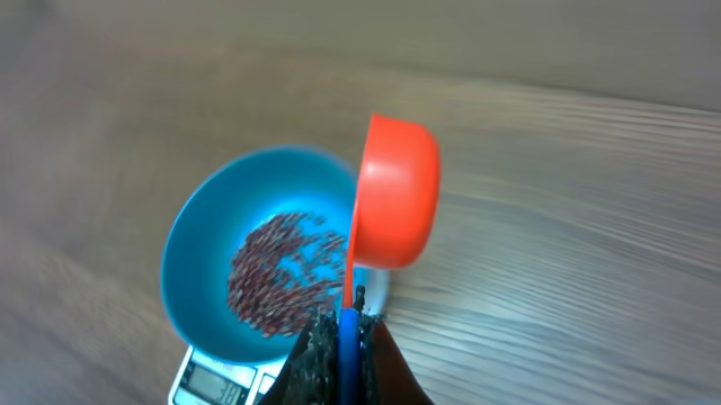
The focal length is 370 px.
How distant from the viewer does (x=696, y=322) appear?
0.909ft

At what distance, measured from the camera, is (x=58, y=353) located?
381 mm

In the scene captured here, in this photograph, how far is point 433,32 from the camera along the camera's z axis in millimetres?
443

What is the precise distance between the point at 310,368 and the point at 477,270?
291mm

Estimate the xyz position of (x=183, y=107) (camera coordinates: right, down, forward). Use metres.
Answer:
(-0.247, -0.132, 0.514)

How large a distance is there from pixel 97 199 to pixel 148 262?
13.7 cm

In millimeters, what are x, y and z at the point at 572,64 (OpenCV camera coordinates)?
(230, -146, 388)

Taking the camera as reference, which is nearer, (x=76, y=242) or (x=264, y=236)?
(x=264, y=236)

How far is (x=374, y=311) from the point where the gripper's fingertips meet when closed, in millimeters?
223

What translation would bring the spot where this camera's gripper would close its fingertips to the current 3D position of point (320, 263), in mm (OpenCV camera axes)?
(-32, 20, 223)

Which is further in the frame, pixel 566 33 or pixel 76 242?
pixel 76 242

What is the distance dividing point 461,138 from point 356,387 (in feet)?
1.166

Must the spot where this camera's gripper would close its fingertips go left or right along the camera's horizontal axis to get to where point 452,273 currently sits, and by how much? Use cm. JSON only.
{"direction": "right", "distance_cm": 8.6}

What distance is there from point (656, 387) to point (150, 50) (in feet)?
2.477

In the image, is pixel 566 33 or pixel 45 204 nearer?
pixel 566 33

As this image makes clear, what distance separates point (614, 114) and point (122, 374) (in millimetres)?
557

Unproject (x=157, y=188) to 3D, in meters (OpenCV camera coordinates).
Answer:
(-0.251, -0.016, 0.455)

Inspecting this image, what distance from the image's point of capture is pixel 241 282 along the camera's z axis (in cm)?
32.3

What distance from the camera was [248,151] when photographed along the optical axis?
450 millimetres

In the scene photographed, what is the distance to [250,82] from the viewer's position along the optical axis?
0.507m

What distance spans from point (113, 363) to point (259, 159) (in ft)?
0.856

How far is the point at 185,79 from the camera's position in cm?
54.2

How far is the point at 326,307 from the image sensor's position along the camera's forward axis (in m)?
0.299

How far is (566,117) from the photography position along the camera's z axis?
380 mm

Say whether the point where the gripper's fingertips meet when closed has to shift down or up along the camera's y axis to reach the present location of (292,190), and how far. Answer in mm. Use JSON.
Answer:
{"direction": "up", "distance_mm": 44}

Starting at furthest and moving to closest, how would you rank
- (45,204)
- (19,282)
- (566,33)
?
(45,204) > (19,282) > (566,33)

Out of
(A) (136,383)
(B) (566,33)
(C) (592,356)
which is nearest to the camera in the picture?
(C) (592,356)
